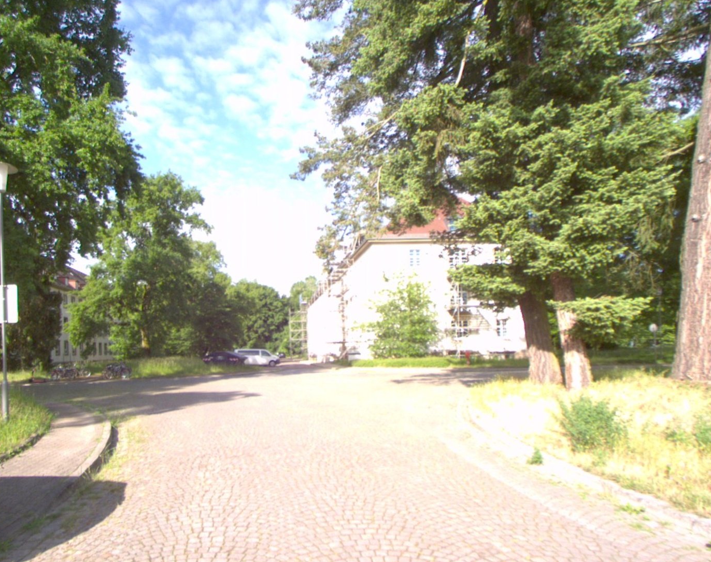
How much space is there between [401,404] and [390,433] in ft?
16.9

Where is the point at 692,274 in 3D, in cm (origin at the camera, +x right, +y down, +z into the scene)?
(715, -3, 1180)

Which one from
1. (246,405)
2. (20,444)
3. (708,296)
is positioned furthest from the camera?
(246,405)

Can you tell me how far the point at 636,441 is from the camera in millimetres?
7177

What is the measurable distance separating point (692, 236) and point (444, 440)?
7364 mm

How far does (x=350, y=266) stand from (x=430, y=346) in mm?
16180

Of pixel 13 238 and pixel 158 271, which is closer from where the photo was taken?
pixel 13 238

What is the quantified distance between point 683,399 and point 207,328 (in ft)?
196

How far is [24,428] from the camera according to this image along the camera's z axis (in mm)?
8281

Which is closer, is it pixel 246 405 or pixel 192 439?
pixel 192 439

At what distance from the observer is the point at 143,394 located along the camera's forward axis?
18.4 metres

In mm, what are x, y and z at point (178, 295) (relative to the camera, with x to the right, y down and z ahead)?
(-19747, 1491, 49962)

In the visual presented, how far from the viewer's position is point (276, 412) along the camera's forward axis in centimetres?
1238

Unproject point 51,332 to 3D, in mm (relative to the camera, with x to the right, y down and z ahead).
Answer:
(-24205, 3801, 33873)

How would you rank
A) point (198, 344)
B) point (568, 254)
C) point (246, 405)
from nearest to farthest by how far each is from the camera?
point (568, 254), point (246, 405), point (198, 344)

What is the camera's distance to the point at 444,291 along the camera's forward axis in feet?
158

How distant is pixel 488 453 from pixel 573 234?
4951mm

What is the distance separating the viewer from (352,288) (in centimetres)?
5357

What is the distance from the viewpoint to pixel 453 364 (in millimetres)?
35372

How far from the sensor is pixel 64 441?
817cm

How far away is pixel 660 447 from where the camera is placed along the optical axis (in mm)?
6126

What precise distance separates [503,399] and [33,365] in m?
35.8

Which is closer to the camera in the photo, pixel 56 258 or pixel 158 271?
pixel 56 258
